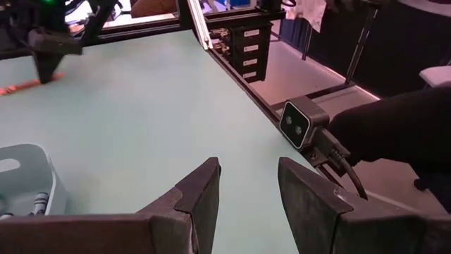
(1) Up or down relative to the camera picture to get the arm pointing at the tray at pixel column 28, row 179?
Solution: down
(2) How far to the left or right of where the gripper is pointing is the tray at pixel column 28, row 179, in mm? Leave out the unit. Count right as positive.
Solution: -206
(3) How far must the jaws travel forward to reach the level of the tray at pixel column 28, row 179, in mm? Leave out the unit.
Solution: 95
